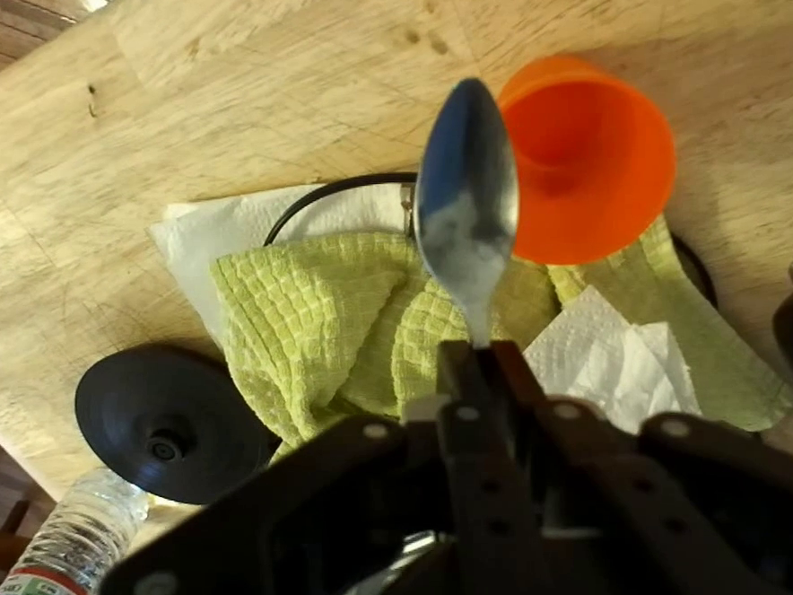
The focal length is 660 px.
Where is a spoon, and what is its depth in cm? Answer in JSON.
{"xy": [468, 189], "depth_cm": 15.1}
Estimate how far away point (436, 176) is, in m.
0.15
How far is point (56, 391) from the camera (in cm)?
49.0
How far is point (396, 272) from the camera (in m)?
0.36
